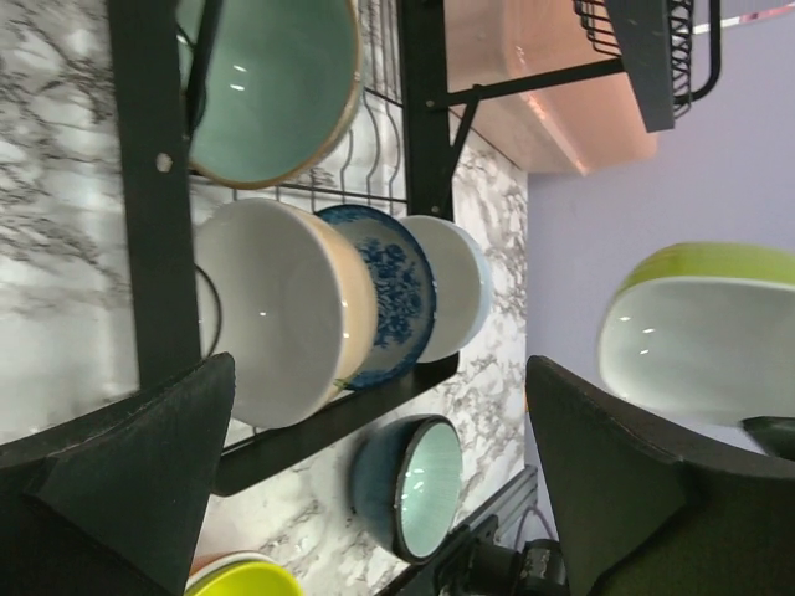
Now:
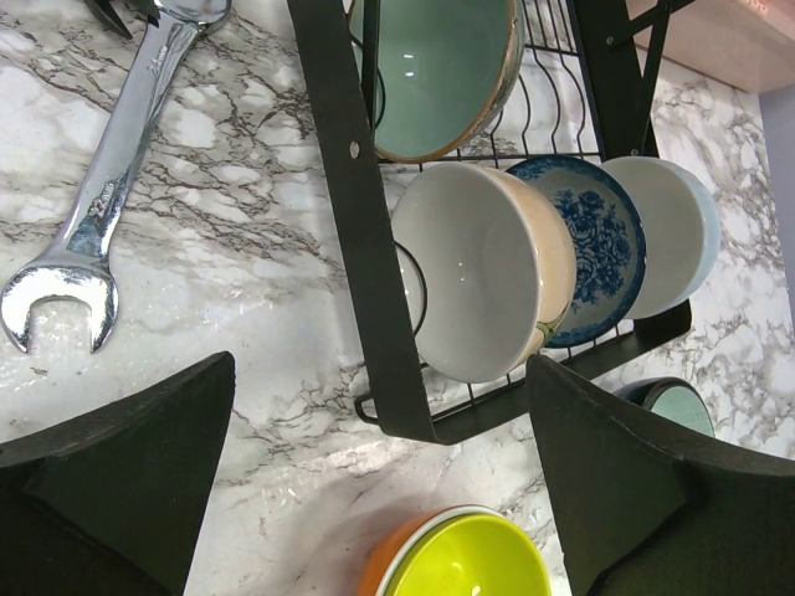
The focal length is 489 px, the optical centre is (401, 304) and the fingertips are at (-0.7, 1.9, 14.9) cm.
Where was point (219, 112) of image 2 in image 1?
out of view
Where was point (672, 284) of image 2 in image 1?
[449, 334]
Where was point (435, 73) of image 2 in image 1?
[266, 96]
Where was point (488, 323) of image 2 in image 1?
[286, 365]
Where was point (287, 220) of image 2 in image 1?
[59, 217]
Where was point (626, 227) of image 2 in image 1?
[421, 285]
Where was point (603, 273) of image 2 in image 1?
[395, 321]
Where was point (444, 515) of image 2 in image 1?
[212, 566]
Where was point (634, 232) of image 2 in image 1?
[427, 291]
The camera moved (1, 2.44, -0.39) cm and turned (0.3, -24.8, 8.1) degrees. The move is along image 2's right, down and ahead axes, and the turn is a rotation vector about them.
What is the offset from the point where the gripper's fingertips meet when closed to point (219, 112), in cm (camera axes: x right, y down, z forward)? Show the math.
Same point in image 1: out of view, so can't triangulate
Depth by eye ≈ 26.7 cm
Right of the camera ≈ -10.1 cm
Down from the camera ≈ -10.6 cm
From the fingertips = (right, down, depth) - fingertips = (-10.1, -10.6, 26.7) - (-0.7, 1.9, 14.9) = (-9.4, -12.5, 11.8) cm
Would closing now pinch that exact spot? no
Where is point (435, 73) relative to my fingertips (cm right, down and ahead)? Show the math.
Same point in image 1: (266, 96)
Lens distortion: small
With the camera's turn undone = (266, 96) rotated by (-0.3, 24.8, -8.1) degrees = (454, 112)
Shift in y = 112 - 73 = 39 px
Pixels from centre = 112 - 304 = -192 px
Depth = (focal length × move down - pixels from centre × move ahead) / shift = (489 × 2.44 - (-192) × (-0.39)) / 39 = (1193.16 - 74.88) / 39 = 1118.28 / 39 = 28.7 cm
Right of the camera = (x - centre x) × depth / focal length = (435 - 401) × 28.7 / 489 = 2.0 cm
Down from the camera = (y - centre y) × depth / focal length = (73 - 304) × 28.7 / 489 = -13.6 cm
From the fingertips = (right, down, depth) - fingertips = (2.0, -13.6, 28.7) - (-0.7, 1.9, 14.9) = (2.7, -15.5, 13.8) cm
Would closing now pinch that exact spot? no
